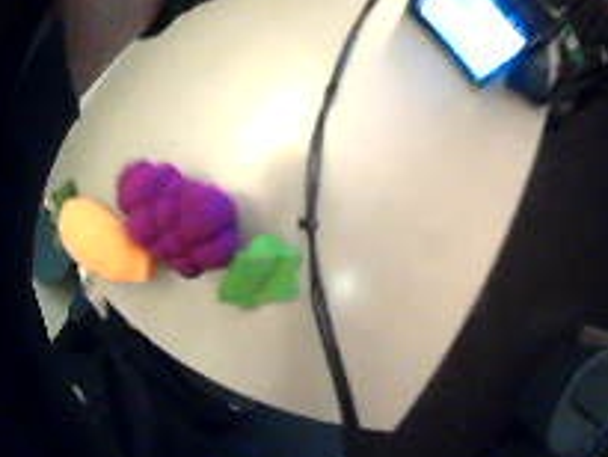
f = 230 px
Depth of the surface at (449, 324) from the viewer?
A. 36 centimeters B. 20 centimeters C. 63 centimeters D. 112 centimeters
B
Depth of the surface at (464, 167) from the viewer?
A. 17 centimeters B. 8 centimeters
A
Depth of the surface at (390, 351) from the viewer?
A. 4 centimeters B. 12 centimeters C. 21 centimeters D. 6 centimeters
C
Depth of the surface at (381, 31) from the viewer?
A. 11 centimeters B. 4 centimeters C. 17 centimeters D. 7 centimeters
C
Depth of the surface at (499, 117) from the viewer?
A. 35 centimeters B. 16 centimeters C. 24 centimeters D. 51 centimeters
B
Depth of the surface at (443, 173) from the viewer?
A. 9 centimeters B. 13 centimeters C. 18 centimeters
C
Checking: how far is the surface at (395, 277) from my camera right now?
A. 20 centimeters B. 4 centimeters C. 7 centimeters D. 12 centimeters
A
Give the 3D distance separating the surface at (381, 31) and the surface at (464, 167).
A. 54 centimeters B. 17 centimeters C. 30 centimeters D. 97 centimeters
B
